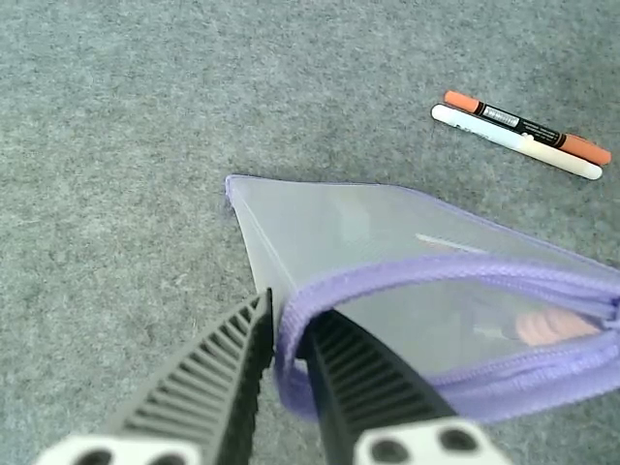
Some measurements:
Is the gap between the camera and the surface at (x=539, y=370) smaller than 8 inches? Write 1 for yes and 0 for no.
1
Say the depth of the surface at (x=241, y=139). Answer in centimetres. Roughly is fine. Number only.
31
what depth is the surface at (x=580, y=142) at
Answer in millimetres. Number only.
348
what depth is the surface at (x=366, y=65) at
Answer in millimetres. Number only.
346
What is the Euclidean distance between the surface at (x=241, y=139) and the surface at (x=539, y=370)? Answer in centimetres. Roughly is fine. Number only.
24
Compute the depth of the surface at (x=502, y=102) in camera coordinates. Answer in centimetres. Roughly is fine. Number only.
36
